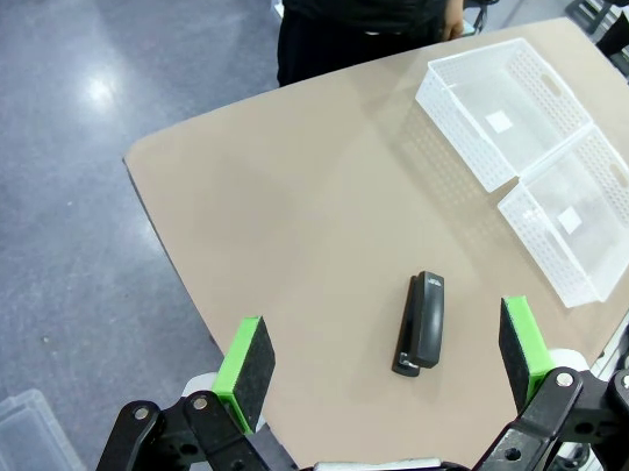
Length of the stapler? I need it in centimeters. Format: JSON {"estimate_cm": 12.1}
